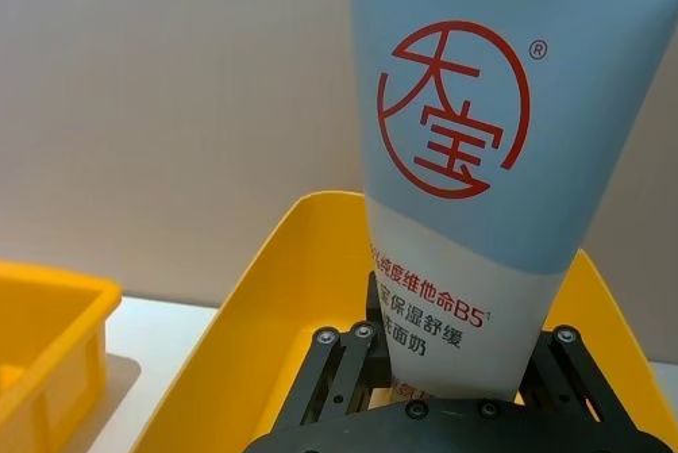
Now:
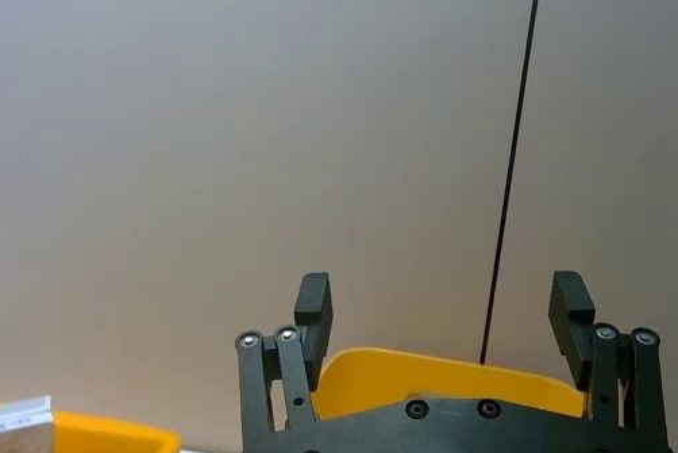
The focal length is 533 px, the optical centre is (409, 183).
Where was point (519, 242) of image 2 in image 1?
hidden
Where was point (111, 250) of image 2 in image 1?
[18, 70]
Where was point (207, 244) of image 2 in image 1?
[140, 65]
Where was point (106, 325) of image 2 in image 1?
[25, 160]
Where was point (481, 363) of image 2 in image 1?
hidden
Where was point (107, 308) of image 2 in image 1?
[23, 141]
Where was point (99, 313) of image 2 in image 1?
[14, 146]
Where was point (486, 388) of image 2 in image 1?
hidden
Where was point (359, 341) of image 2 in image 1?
[327, 185]
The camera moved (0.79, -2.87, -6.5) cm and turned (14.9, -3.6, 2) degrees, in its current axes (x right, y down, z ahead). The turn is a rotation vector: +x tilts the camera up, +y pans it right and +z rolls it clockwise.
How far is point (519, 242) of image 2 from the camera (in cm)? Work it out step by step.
In image 1: hidden, so can't triangulate
Estimated depth ≈ 43.8 cm
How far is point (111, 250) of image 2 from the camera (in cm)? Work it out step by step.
In image 1: (18, 70)
Lens distortion: small
With the camera's turn undone = (18, 70) rotated by (-14.9, 3.6, -2) degrees = (72, 224)
Disparity in x = 72 - 111 = -39 px
Pixels from centre = 72 - 409 = -337 px
Depth = (focal length * move right - pixels from centre * move ahead) / disparity = (533 * 0.79 - (-337) * (-6.5)) / (-39) = (421.07 - 2190.5) / (-39) = -1769.43 / (-39) = 45.4 cm
